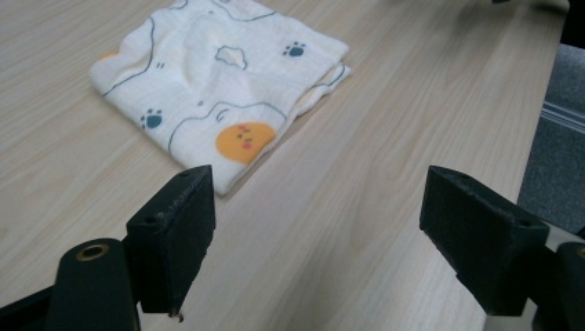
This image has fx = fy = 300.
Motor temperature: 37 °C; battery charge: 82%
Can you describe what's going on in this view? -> A folded white cloth with blue paw prints, wavy lines and orange patches lies on a light wood-grain surface. Two black gripper fingers reach in from the lower left and right, with nothing held between them. Dark grey flooring shows past the edge of the surface on the right.
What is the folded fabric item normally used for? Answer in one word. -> Wiping
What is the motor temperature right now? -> 37 °C
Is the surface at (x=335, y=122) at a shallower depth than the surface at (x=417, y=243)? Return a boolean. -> False
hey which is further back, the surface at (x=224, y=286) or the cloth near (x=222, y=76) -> cloth near (x=222, y=76)
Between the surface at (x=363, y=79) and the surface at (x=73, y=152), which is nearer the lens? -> surface at (x=73, y=152)
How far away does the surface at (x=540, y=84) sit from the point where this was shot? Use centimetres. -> 23.5
